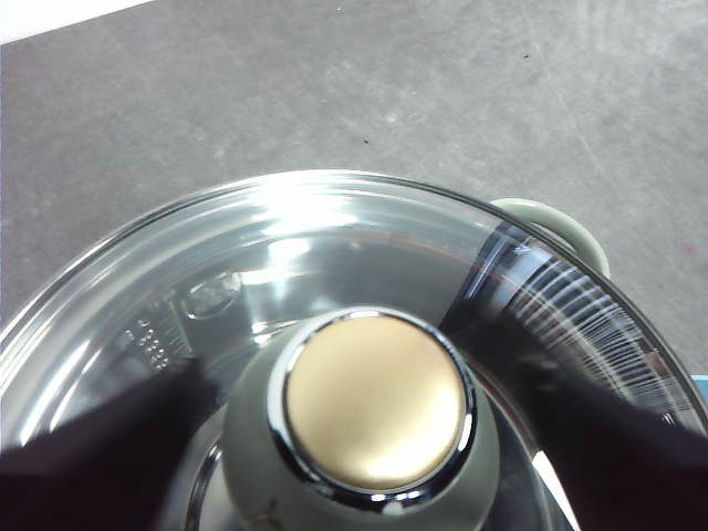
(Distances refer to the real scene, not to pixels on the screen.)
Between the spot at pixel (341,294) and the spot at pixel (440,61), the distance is thirty-seven centimetres.
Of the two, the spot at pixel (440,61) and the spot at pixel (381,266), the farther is the spot at pixel (440,61).
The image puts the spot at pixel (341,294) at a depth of twenty-two centimetres.
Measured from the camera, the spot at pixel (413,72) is fifty centimetres away.
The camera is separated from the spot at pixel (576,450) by ten centimetres.
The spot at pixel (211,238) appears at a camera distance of twenty centimetres.
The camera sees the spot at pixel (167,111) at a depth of forty-three centimetres.
